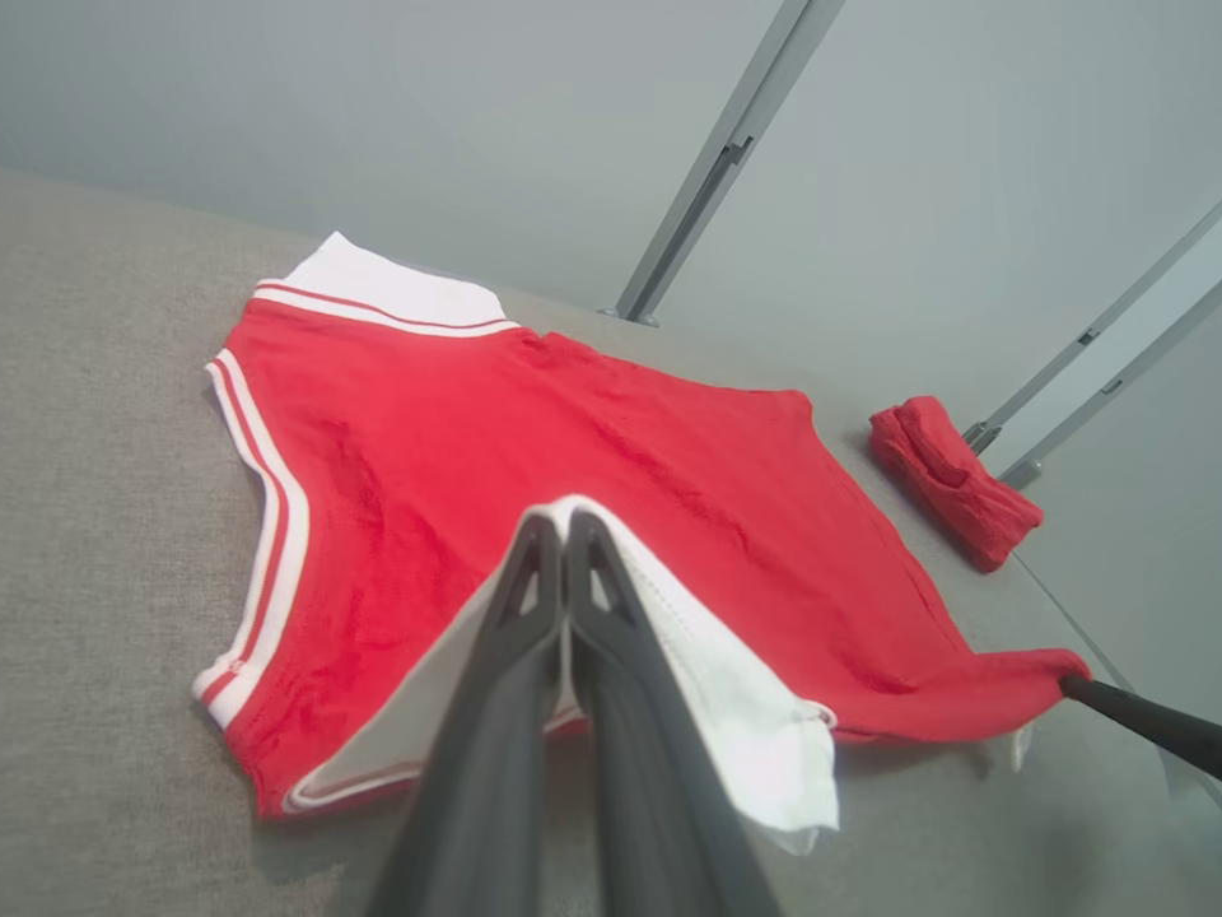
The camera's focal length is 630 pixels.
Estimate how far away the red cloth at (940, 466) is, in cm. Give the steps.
Real span ~ 14.0 cm
Endpoints: (887, 409), (1016, 547)
Span in pixels = sqrt((1016 - 887)**2 + (547 - 409)**2) = 189 px
Depth = focal length * real span / span in pixels = 630 * 14.0 / 189 = 46.7 cm
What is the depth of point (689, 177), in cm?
78.6
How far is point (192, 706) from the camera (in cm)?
18.4
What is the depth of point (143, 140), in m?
0.584
